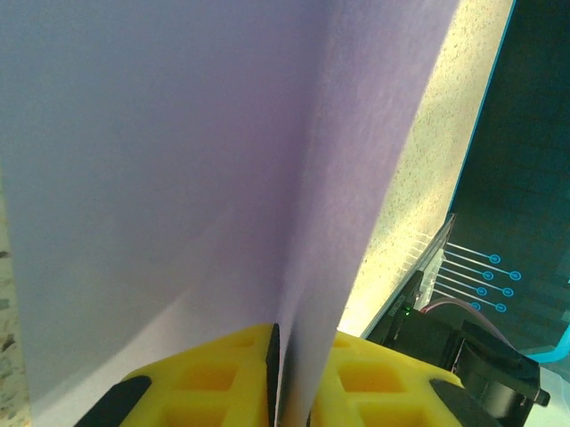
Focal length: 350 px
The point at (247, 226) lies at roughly 4.8 in from the camera.
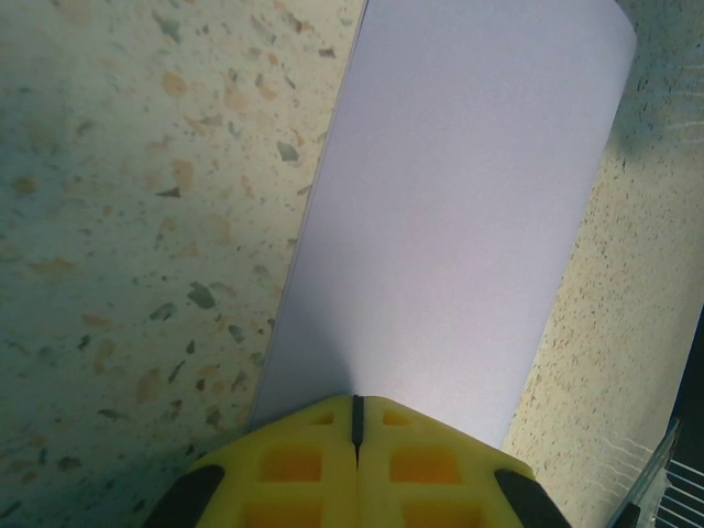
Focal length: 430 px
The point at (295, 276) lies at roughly 3.0 in from the camera.
